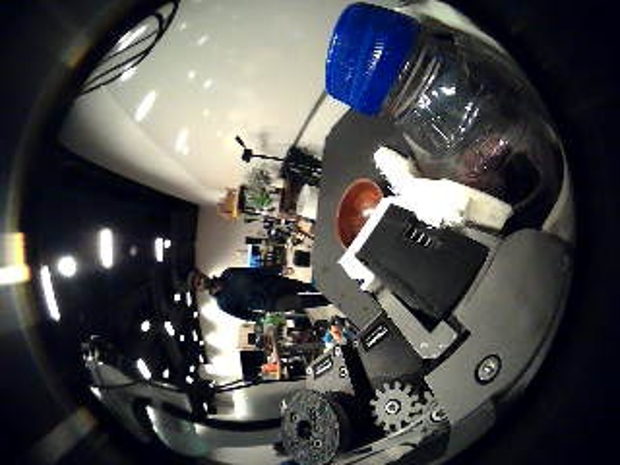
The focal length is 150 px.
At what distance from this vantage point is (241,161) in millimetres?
1368

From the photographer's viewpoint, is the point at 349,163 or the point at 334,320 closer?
the point at 349,163

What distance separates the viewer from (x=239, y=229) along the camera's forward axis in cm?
575.1

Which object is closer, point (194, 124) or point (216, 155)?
point (194, 124)

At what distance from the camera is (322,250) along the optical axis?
2.342 ft

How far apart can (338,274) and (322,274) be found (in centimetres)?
12.9

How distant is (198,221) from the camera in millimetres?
5315

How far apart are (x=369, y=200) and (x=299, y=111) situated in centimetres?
65.2

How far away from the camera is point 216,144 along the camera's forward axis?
101.6cm

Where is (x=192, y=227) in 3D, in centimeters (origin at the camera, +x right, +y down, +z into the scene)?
(-466.9, -4.5, 520.8)

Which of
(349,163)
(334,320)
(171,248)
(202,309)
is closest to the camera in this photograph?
(349,163)

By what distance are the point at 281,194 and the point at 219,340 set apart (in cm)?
674.0

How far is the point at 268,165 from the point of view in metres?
1.431

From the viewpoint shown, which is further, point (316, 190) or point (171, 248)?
point (171, 248)

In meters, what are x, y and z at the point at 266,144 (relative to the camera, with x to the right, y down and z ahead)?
(-0.309, -0.646, 1.031)

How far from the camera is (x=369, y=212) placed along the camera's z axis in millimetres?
400

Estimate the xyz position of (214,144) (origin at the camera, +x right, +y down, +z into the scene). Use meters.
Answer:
(-0.770, -0.702, 1.013)

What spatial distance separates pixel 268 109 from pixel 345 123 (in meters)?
0.419

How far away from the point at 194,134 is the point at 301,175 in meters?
0.989

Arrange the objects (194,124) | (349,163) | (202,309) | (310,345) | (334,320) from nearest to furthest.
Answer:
(349,163), (194,124), (334,320), (310,345), (202,309)

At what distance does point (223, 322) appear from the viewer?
5001 mm

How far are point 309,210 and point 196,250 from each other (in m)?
6.247

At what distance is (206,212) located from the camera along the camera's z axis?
5.380m
